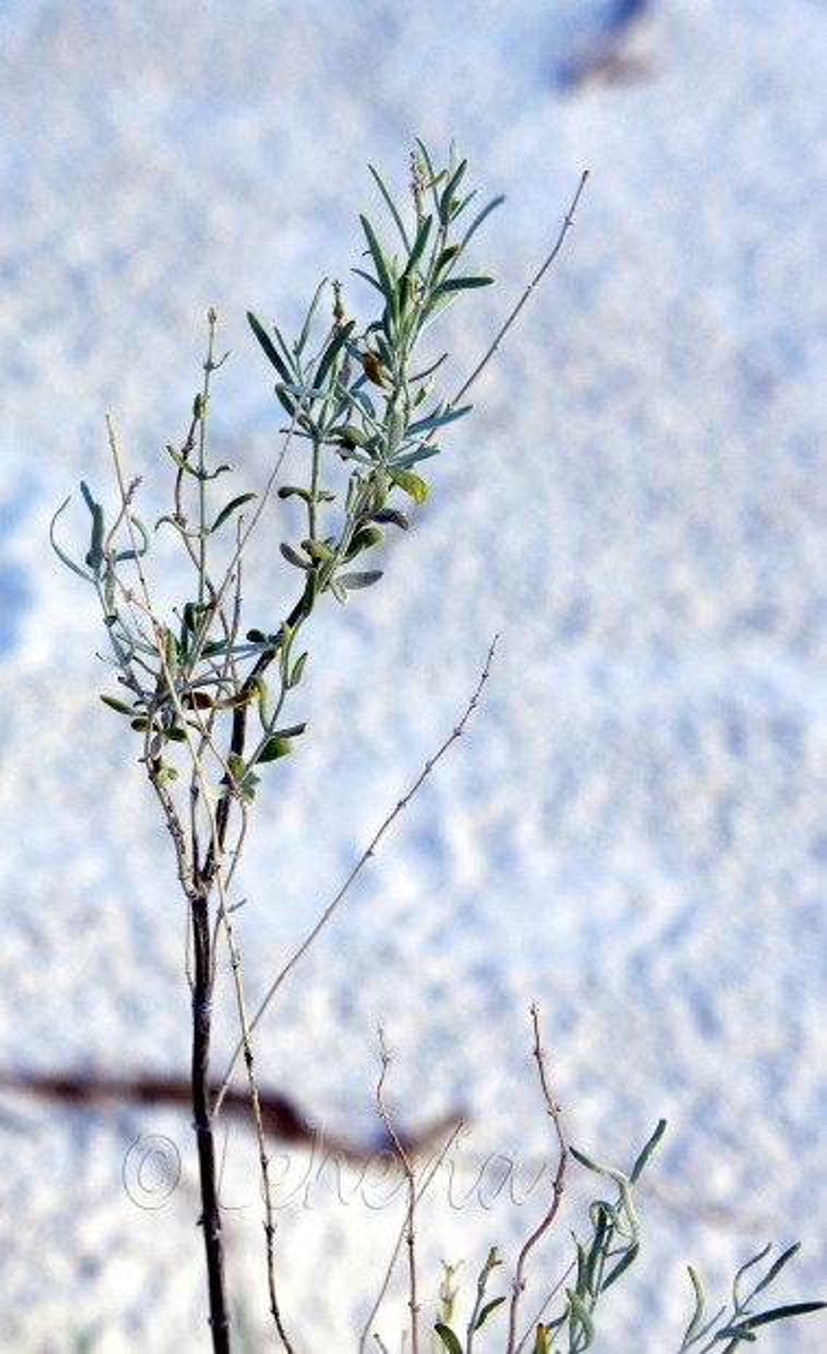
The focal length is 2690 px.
Give an estimate of the distance between the sprig of leaves at [334, 542] and the narrow leaf at [378, 263]. (in cm)
=> 7.4
How far back from the lens is the sprig of leaves at [334, 542]? (in cm)
=> 68.0
From the camera, how far is the narrow leaf at [378, 263]? (in cm)
=> 64.7
